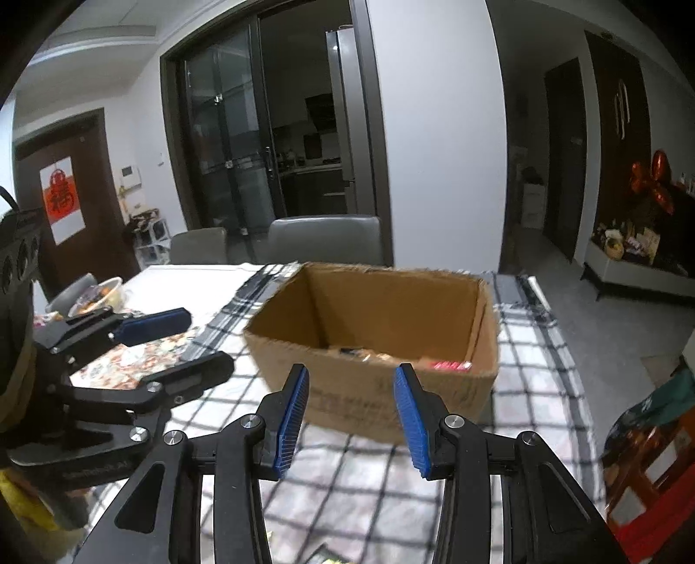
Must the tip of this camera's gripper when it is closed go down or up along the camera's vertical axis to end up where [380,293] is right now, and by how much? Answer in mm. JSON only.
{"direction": "up", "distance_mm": 44}

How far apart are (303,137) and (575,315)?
3.81 m

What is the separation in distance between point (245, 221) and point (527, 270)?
2.32 m

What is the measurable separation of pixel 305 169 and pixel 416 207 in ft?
8.23

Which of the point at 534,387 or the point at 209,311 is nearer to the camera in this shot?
the point at 534,387

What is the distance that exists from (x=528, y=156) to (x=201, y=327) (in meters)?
3.65

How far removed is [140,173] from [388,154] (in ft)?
6.91

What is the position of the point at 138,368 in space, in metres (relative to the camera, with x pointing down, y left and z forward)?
(0.147, 0.454, 0.423)

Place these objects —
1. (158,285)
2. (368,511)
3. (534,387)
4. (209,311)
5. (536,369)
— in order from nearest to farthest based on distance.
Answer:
(368,511) < (534,387) < (536,369) < (209,311) < (158,285)

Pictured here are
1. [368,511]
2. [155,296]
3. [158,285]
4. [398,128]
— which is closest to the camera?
[368,511]

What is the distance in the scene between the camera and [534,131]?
2205 millimetres

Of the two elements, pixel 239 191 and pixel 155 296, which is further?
pixel 239 191

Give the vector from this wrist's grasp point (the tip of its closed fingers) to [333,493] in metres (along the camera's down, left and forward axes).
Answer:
(0.174, 0.020, 0.104)

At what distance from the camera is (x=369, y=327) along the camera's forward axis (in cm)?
37.6

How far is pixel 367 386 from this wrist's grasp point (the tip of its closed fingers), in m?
0.10

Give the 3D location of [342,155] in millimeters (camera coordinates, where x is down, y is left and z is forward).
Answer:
(-872, 53, 1467)

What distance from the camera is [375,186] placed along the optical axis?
129.3cm

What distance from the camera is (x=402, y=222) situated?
135.7cm

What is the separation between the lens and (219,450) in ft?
0.20

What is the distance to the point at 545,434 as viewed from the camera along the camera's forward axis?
0.24 m

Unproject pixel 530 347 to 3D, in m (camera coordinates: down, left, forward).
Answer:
(0.080, -0.297, 0.369)

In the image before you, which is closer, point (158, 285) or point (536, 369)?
point (536, 369)

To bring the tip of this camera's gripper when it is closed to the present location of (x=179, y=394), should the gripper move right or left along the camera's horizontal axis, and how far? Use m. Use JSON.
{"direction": "left", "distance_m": 0.080}

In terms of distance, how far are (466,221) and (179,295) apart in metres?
1.29

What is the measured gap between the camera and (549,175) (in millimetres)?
2298

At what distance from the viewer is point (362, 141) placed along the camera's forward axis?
1272 millimetres

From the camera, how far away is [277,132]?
3260 mm
